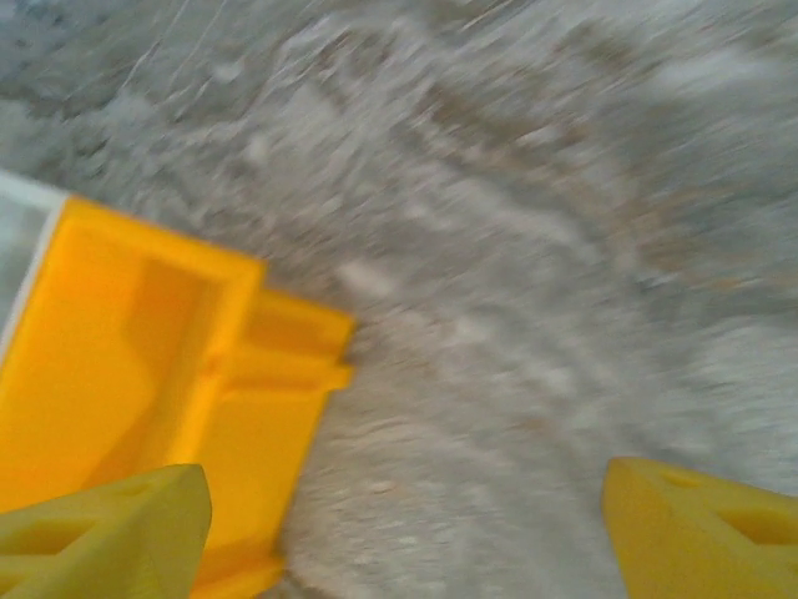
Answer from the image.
1. how far from the orange-yellow container at pixel [151, 358] are the gripper tips right now
[a] 37.1 in [b] 79.8 in [c] 17.3 in [d] 8.0 in
[d]
